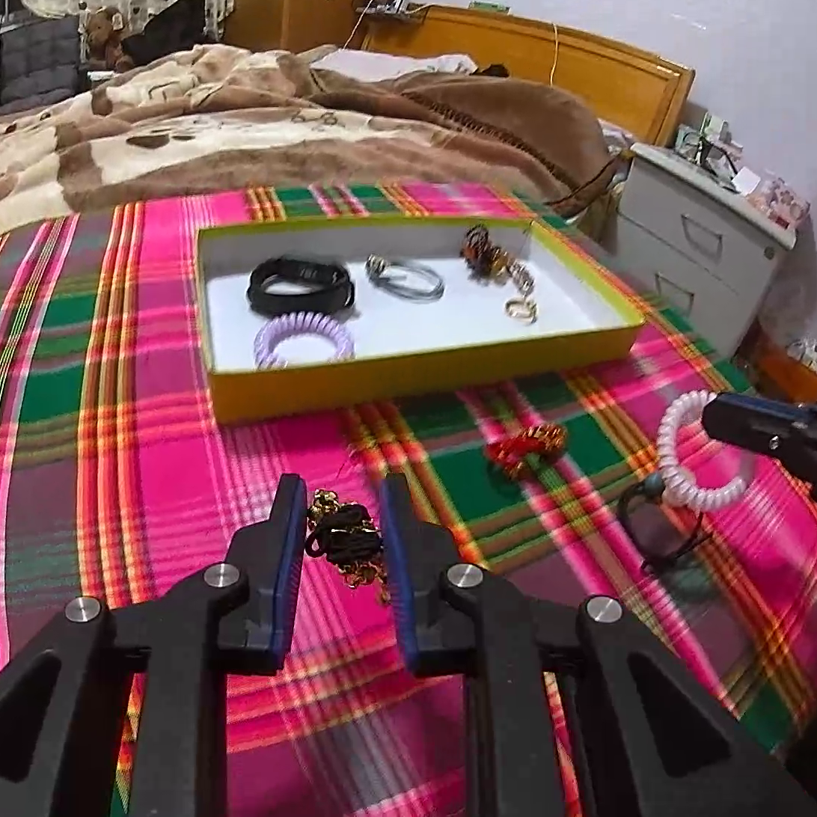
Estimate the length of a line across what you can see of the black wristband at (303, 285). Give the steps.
Real size: about 6.5 cm
Endpoints: (248, 288), (353, 283)
Size in the image = sqrt((353 - 248)^2 + (288 - 283)^2) = 105 px
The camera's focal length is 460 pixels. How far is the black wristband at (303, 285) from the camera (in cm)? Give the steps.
Depth = focal length * real size / size in the image = 460 * 6.5 / 105 = 28.5 cm
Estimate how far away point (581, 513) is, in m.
0.194
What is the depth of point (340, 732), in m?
0.118
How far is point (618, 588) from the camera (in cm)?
16.3
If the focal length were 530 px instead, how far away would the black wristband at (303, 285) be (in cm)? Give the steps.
Depth = focal length * real size / size in the image = 530 * 6.5 / 105 = 32.8 cm
